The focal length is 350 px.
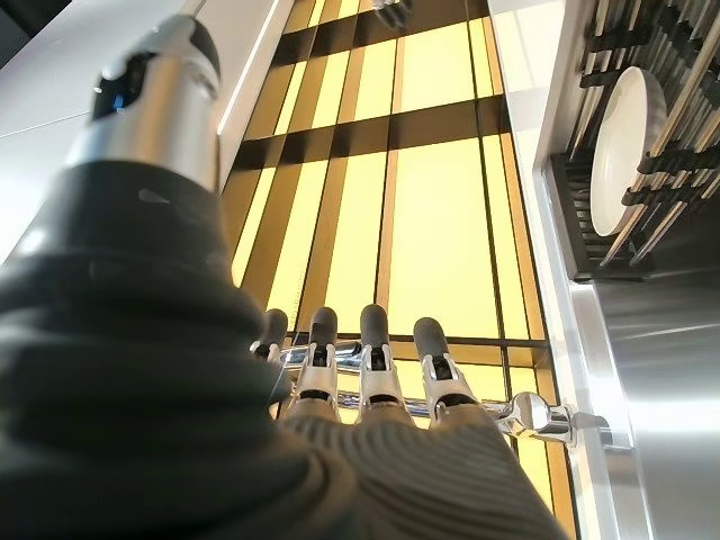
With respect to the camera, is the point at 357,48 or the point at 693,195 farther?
the point at 357,48

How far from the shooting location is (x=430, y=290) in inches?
27.09

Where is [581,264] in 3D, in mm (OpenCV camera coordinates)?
(322, 20, 469)

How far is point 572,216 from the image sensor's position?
1.647 feet

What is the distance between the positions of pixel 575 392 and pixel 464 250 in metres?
0.32

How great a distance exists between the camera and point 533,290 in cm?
60.8

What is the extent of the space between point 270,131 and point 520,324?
2.762 feet

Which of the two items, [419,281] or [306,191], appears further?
[306,191]

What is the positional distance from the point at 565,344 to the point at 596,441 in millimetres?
122

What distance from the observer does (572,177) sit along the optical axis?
53.4 centimetres

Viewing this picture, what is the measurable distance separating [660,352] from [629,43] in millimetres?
351

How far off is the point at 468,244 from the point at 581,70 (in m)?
0.35

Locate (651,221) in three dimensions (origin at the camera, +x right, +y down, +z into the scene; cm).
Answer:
(35.5, -3.2, 40.1)

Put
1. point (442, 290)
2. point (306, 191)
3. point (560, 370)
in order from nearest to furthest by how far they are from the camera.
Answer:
point (560, 370) < point (442, 290) < point (306, 191)

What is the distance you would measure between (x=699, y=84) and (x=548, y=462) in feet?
1.56

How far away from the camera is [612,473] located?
14.67 inches

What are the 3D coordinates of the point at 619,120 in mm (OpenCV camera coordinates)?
(348, -159, 439)

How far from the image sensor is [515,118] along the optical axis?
74.3 centimetres

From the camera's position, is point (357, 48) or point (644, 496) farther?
point (357, 48)

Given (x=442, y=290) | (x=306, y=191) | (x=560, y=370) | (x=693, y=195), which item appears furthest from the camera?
(x=306, y=191)

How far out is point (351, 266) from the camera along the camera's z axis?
77.3cm

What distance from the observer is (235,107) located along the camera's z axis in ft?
3.54

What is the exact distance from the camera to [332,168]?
98.6 cm
